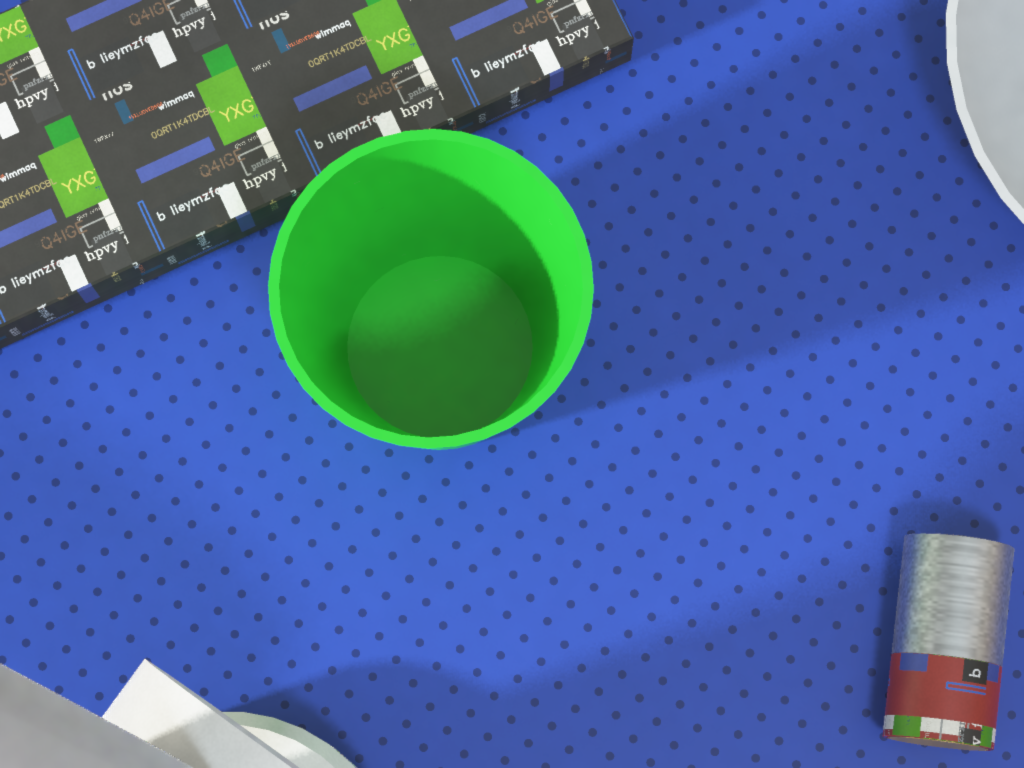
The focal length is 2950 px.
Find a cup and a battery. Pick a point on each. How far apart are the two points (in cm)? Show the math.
Cup: at (430, 288), depth ≈ 91.4 cm
Battery: at (948, 641), depth ≈ 86.7 cm
Offset in the image plane ≈ 18.6 cm
Depth offset = 91.4 - 86.7 = 4.7 cm
Straight-line distance = sqrt(offset in the image plane^2 + depth offset^2) = sqrt(18.6^2 + 4.7^2) = 19.2 cm
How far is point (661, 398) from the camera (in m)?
0.912
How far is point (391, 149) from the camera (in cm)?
82.9
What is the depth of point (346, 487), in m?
0.908
